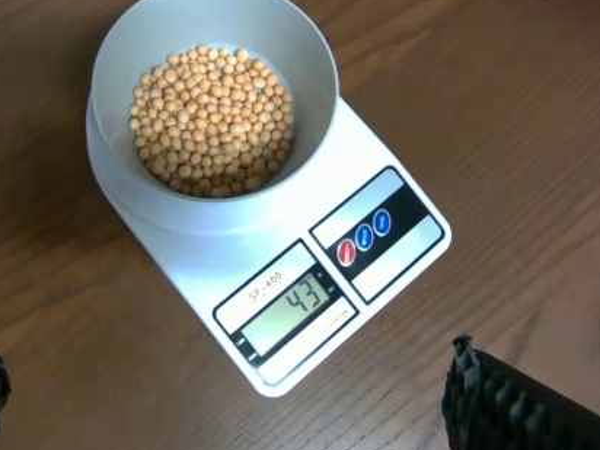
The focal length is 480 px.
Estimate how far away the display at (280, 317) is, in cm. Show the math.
Real size ≈ 5.2 cm
Opposite edges: (249, 343), (320, 285)
Size in pixels = √((320 − 249)² + (343 − 285)²) = 92 px
Depth = focal length × real size ÷ size in pixels = 480 × 5.2 ÷ 92 = 27.1 cm
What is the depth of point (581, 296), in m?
0.294
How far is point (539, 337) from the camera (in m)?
0.287
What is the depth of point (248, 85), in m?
0.271
